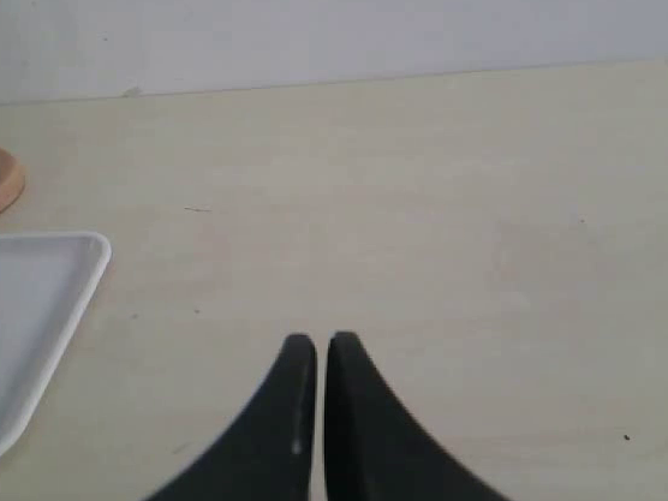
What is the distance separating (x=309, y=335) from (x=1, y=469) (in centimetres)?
16.7

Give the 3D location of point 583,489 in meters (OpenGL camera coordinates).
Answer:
(0.108, -0.103, -0.267)

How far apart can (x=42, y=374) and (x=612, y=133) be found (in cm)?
47.4

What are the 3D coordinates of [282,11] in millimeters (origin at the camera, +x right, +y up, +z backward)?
(-53, 248, -603)

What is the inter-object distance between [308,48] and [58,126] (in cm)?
27.6

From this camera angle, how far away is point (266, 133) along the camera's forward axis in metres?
0.567

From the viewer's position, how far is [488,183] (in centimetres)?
46.8

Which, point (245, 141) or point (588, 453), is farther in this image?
point (245, 141)

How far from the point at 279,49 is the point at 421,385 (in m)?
0.438

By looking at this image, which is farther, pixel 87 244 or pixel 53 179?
pixel 53 179

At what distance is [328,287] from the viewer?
38.2cm

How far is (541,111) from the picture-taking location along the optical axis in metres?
0.562

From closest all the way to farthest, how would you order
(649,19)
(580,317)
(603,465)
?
(603,465) < (580,317) < (649,19)

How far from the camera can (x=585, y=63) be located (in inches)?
25.41

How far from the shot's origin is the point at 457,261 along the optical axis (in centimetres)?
39.4

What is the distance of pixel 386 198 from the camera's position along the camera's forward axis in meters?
0.460

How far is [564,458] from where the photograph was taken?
0.913 ft

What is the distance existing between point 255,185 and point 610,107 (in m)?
0.342

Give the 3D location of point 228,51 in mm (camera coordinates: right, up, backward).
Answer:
(-114, 216, -631)

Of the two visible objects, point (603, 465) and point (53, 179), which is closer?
point (603, 465)

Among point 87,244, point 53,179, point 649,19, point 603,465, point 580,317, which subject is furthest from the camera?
point 649,19

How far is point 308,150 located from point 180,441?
0.304 meters

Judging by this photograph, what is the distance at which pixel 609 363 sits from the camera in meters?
0.319
